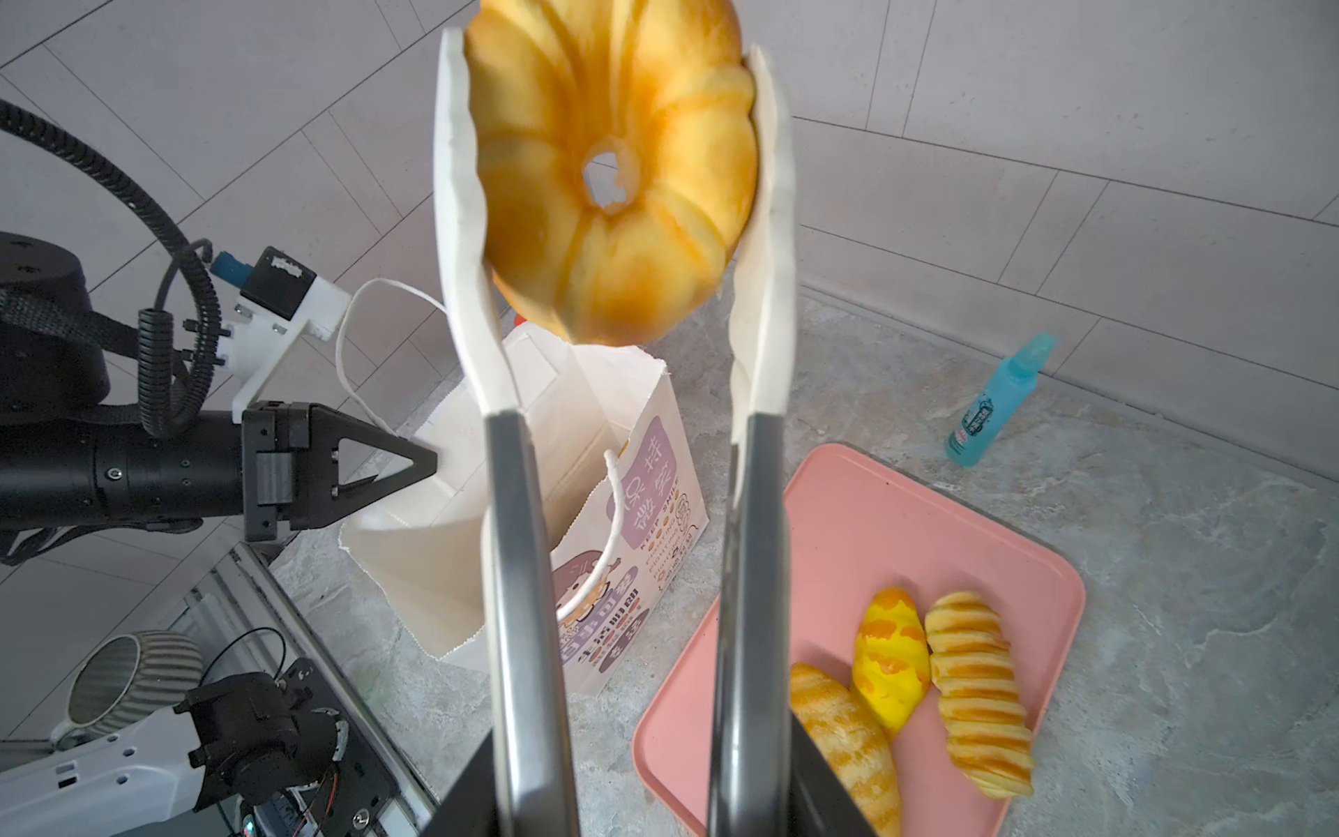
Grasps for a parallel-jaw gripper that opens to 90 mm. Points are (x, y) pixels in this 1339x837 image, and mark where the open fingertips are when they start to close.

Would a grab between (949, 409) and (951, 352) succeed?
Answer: No

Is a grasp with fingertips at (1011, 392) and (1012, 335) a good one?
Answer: Yes

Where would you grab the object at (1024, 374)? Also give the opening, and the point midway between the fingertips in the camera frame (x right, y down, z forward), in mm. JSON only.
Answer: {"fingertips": [[999, 348], [1043, 386]], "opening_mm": 44, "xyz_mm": [312, -66, 389]}

